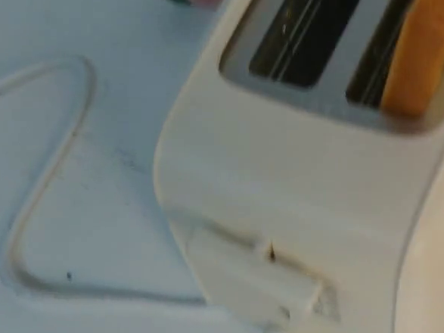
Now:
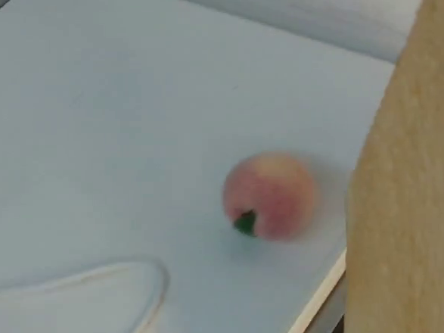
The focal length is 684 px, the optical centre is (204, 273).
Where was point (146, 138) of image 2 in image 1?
out of view
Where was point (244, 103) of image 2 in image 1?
out of view
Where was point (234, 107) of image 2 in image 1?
out of view
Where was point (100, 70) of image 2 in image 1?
out of view
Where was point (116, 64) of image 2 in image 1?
out of view
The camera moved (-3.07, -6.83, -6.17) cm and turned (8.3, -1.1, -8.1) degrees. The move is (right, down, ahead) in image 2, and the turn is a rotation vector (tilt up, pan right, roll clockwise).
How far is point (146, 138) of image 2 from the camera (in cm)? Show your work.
Match in image 1: out of view, so can't triangulate
Depth by eye ~ 71.0 cm
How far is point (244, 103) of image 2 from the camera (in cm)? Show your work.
Match in image 1: out of view, so can't triangulate
Depth by eye ~ 70.5 cm
